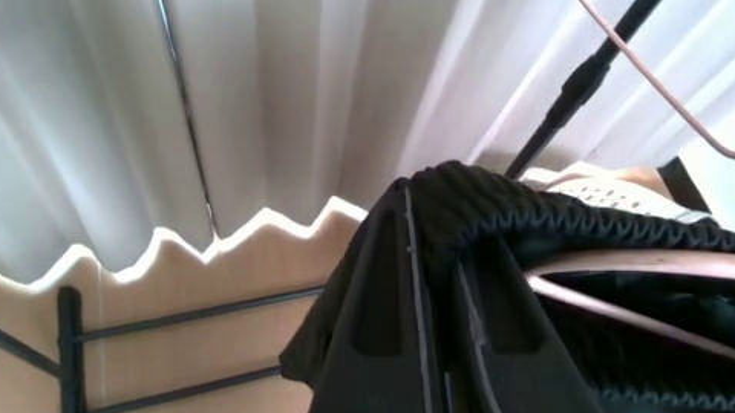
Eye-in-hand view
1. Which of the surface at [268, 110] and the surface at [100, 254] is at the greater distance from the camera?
the surface at [100, 254]
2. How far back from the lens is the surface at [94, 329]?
approx. 113.6 cm
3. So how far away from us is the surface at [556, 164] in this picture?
approx. 146.7 cm
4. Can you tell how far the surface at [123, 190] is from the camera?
approx. 103.5 cm
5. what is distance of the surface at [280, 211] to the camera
approx. 130.7 cm
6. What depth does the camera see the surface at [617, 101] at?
approx. 122.7 cm
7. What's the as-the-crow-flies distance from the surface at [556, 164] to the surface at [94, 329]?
approx. 128.7 cm
